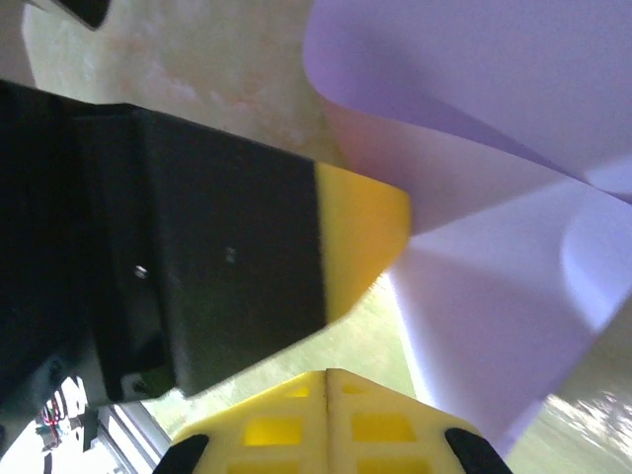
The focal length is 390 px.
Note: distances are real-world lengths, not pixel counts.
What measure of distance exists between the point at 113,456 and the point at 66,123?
0.304 m

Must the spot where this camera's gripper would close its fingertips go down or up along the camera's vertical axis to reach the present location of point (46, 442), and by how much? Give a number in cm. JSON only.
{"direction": "down", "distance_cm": 14.3}

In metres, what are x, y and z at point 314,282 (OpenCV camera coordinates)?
(-0.001, 0.009, 0.080)

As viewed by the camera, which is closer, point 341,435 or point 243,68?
point 341,435

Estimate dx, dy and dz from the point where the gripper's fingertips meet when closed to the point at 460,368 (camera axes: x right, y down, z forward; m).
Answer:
(0.038, 0.001, 0.015)

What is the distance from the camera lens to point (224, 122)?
0.146 m

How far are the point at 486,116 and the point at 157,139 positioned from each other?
74 mm

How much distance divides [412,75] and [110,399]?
0.106m

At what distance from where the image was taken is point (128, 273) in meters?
0.077

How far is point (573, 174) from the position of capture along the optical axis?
8.4cm

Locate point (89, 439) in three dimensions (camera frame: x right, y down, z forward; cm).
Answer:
(-18.0, 15.9, 29.8)

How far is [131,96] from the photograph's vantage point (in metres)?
0.181

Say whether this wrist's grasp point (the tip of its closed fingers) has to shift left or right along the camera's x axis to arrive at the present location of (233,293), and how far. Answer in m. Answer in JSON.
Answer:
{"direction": "left", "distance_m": 0.019}

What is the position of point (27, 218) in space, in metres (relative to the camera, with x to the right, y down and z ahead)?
(-0.048, -0.003, 0.063)

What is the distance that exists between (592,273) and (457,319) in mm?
34

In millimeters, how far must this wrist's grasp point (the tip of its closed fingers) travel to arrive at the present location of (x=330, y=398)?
19

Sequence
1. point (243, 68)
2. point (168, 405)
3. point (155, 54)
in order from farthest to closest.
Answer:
point (168, 405), point (155, 54), point (243, 68)

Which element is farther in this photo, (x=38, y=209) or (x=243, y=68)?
(x=243, y=68)

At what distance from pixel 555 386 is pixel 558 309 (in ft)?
0.066

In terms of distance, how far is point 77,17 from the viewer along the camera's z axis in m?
0.091

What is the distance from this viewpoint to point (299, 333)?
0.082 meters

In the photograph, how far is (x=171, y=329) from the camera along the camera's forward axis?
76 mm

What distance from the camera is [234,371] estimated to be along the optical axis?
80 millimetres

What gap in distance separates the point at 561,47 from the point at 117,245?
100mm

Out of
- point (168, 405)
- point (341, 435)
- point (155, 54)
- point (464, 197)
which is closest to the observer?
point (341, 435)

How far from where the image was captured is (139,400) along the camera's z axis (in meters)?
0.083

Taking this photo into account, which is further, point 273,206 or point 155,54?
point 155,54
